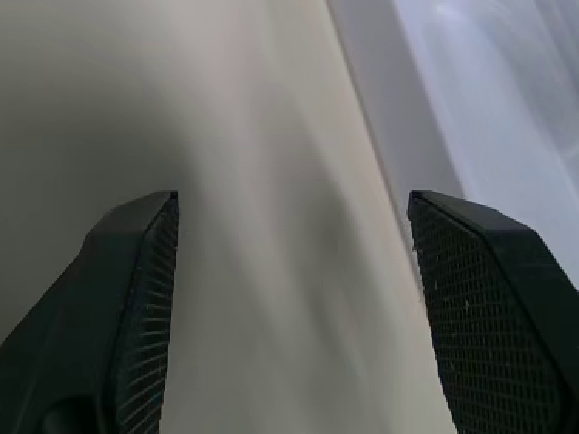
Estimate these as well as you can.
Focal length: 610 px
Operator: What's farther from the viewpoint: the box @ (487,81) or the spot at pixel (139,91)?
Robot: box @ (487,81)
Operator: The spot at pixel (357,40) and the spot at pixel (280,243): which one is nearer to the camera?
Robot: spot at pixel (280,243)
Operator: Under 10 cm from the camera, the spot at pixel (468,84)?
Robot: No
